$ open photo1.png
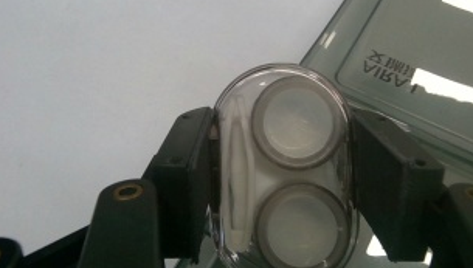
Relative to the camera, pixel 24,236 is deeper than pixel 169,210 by 93 mm.
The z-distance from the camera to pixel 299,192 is 91 mm.
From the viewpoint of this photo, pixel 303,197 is 91 mm away.
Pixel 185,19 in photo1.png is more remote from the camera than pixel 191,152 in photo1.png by 123 mm.
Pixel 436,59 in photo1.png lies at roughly 168 mm from the camera.
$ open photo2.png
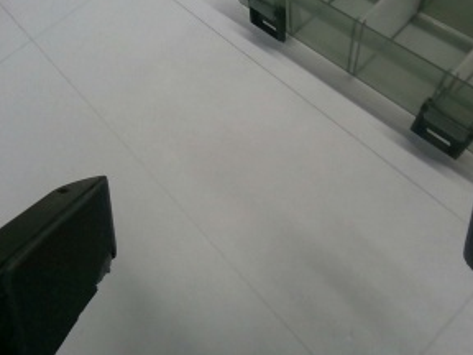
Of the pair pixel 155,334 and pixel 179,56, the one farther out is pixel 179,56.
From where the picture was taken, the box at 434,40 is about 201 mm away.
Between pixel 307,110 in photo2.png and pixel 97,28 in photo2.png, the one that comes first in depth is pixel 307,110 in photo2.png.
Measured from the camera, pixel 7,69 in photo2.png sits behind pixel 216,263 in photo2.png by 78 mm.
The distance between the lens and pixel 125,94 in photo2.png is 227 mm.
